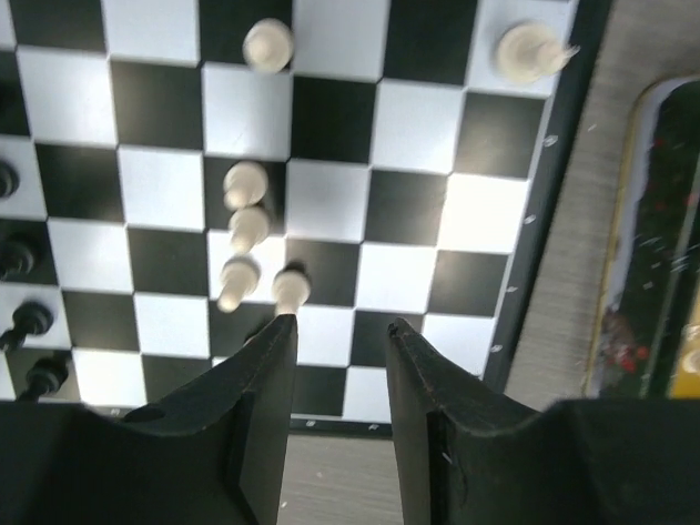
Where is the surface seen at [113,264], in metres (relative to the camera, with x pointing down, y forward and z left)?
(0.001, 0.201, 0.100)

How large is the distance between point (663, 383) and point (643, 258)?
0.050 m

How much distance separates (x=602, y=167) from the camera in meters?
0.205

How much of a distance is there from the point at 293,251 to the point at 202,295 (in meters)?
0.046

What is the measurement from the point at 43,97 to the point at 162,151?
4.5 centimetres

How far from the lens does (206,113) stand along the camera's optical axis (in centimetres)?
17.7

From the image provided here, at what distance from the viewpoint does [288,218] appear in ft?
0.637

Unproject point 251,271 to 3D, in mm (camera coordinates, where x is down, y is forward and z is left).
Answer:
(4, 199, 41)

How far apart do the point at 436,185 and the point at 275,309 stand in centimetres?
8.6

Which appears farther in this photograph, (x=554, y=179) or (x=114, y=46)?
(x=554, y=179)

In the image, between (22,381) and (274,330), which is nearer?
(274,330)

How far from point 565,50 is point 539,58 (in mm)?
15

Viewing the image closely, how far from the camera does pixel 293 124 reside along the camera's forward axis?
179 mm

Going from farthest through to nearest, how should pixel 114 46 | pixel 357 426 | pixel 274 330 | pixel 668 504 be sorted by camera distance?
pixel 357 426 > pixel 114 46 > pixel 274 330 > pixel 668 504

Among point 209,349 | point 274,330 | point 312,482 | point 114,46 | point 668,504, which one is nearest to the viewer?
point 668,504

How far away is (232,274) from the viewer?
0.649 ft

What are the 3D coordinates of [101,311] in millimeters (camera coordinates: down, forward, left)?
(22, 210, 110)

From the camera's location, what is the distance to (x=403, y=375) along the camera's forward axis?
0.100 meters

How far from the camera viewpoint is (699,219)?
0.164 m

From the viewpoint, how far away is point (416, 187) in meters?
0.190

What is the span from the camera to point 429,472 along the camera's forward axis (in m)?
0.070

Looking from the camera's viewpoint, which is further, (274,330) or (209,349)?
(209,349)

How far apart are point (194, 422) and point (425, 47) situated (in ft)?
0.491
